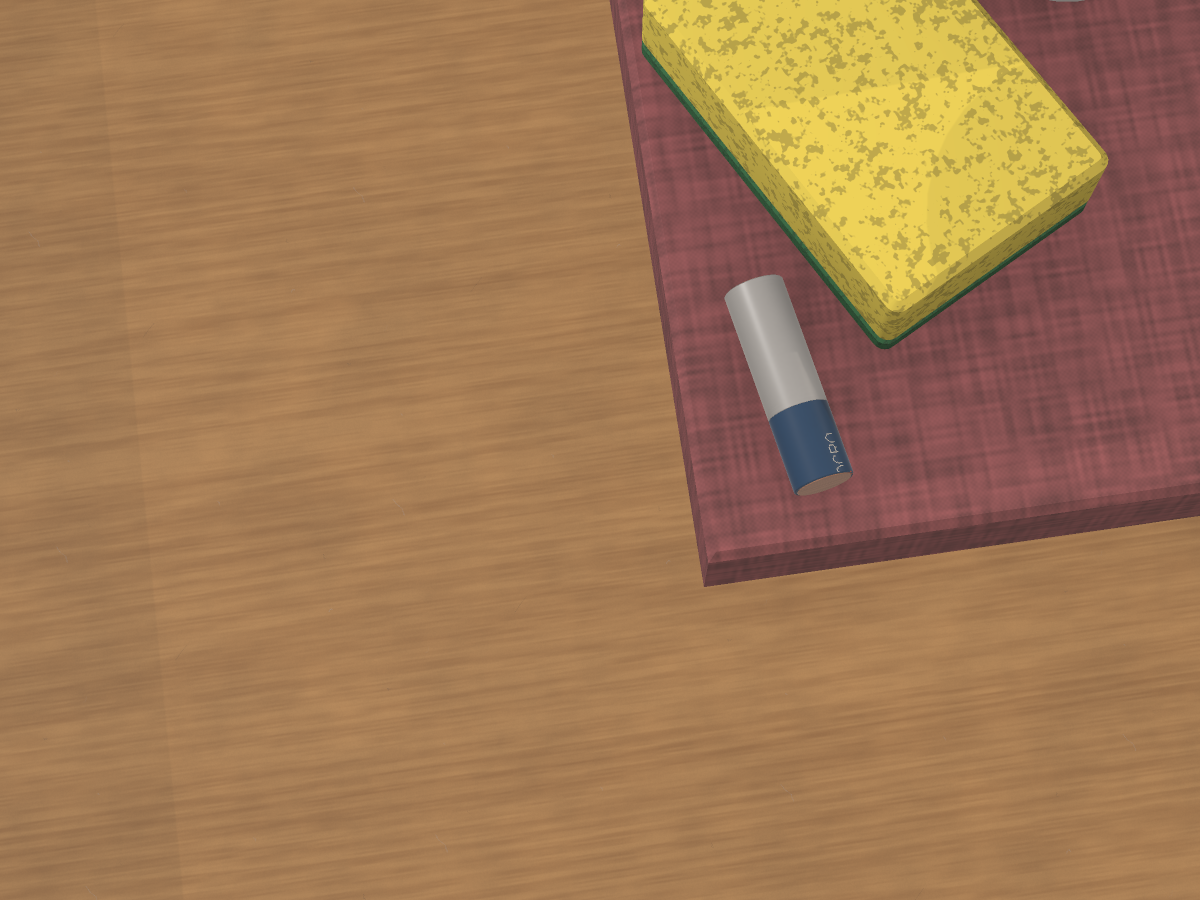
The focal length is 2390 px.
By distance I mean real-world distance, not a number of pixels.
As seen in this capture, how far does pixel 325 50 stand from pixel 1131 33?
0.98 m

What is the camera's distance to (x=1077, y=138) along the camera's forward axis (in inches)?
21.35

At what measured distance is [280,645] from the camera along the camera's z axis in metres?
1.40

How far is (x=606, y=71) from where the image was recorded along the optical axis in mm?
1501

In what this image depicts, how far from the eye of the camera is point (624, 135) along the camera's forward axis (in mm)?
1489

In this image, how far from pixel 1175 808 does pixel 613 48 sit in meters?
0.58

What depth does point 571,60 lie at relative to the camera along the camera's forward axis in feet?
4.93

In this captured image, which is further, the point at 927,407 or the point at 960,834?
the point at 960,834

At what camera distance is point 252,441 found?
4.715 feet

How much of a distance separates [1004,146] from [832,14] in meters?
0.05

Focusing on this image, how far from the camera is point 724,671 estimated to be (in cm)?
139.9

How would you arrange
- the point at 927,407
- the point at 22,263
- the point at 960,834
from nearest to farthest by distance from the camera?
the point at 927,407
the point at 960,834
the point at 22,263

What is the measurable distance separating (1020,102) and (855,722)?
88.1 centimetres

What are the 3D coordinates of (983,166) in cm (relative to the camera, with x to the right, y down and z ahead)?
(8.7, -6.4, 54.0)

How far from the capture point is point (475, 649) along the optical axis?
1403 mm

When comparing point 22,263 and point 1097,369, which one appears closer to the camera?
point 1097,369

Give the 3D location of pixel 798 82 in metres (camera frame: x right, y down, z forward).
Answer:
(0.045, -0.084, 0.546)

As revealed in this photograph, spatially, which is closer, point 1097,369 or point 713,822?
point 1097,369

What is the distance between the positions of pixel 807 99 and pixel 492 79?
3.195ft

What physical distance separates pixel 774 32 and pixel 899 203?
5.0 cm

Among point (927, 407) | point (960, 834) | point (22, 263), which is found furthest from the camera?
point (22, 263)

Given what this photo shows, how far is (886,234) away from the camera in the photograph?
536 millimetres

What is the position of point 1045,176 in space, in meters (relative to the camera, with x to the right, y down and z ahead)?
(0.101, -0.062, 0.540)
